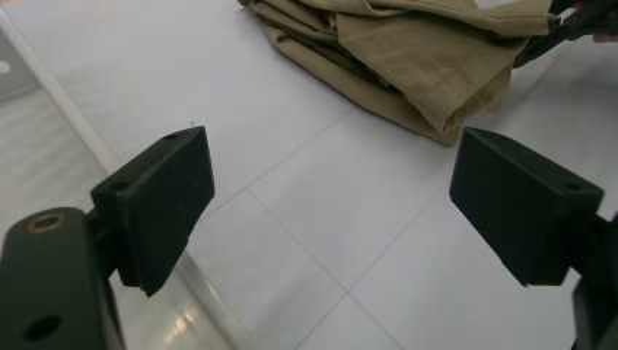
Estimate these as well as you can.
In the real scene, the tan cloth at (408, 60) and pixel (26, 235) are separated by 0.221 m, point to point.
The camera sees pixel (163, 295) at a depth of 0.170 m.
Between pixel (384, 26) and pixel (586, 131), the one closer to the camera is pixel (384, 26).
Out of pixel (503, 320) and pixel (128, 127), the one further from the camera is pixel (128, 127).
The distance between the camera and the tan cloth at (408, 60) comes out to 0.220 m.
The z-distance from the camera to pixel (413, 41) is 0.220 m.
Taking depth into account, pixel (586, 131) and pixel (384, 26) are 0.201 m apart.
